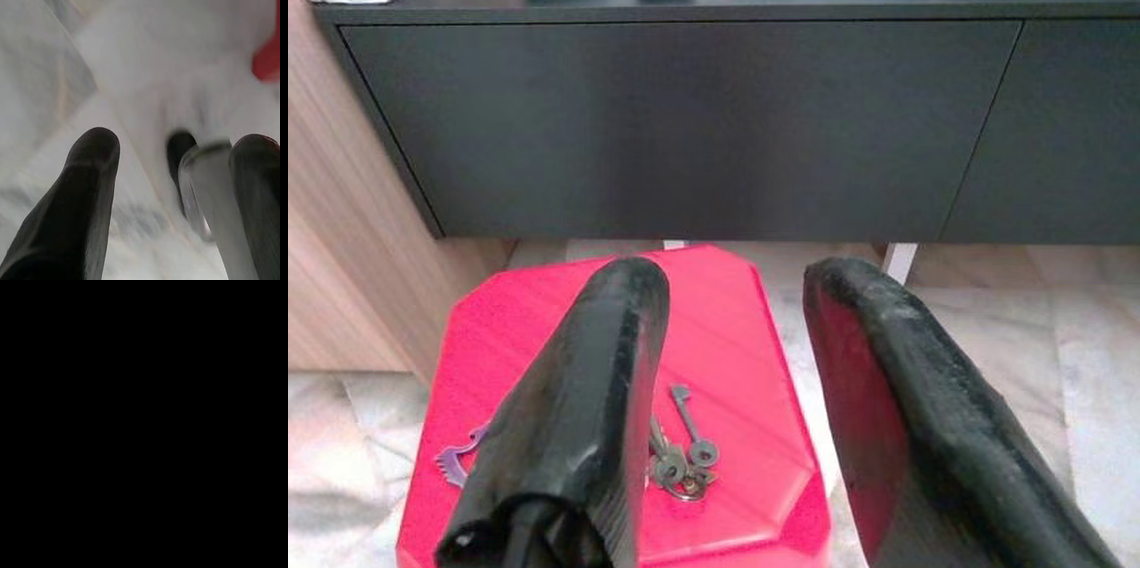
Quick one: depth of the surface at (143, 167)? 638 mm
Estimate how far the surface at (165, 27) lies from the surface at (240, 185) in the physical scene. 592 mm
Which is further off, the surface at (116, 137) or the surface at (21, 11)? the surface at (21, 11)
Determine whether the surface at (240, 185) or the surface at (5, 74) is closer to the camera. the surface at (240, 185)
